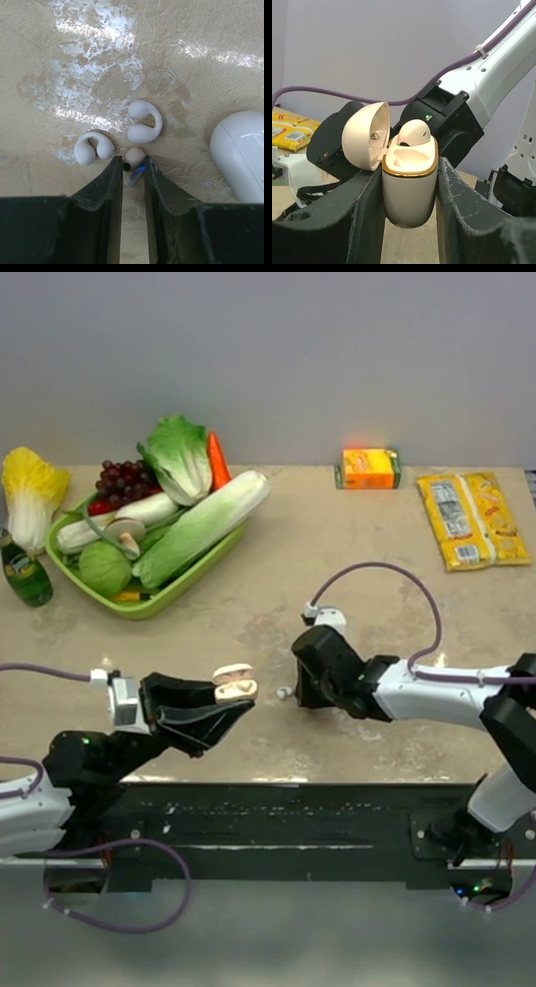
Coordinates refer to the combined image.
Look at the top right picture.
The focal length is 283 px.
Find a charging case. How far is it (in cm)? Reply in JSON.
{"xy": [406, 196], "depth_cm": 11.2}
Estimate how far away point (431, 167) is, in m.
0.12
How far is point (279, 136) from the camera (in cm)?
67.6
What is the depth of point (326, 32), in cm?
85.3
